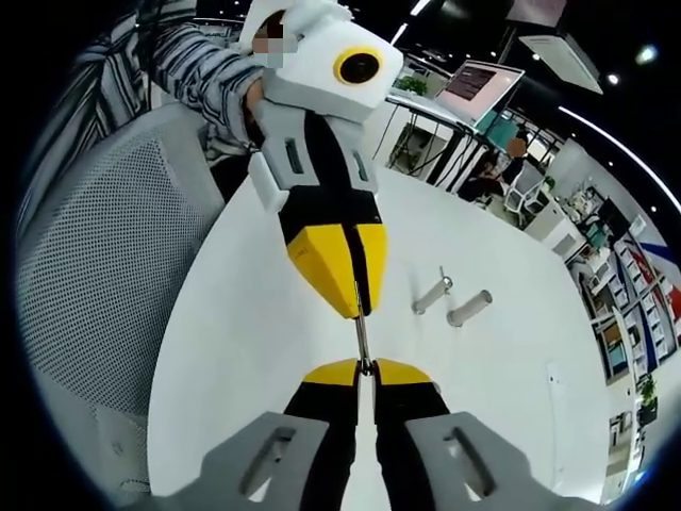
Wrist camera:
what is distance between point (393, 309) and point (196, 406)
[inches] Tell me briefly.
Best guess: 9.1 inches.
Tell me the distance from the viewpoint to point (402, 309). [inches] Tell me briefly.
I'd say 10.2 inches.
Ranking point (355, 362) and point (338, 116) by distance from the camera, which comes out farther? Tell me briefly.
The farther one is point (338, 116).
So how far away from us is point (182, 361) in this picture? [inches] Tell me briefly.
Estimated at 5.5 inches.
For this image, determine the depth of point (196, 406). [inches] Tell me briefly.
Around 4.8 inches.
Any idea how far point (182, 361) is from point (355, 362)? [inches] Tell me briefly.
Best guess: 6.3 inches.
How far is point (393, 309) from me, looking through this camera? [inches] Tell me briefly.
Depth: 10.0 inches.
